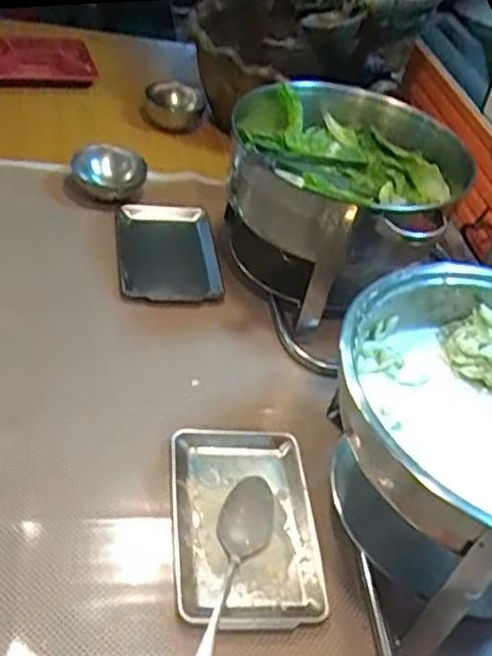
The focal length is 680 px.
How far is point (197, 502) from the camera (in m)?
0.67
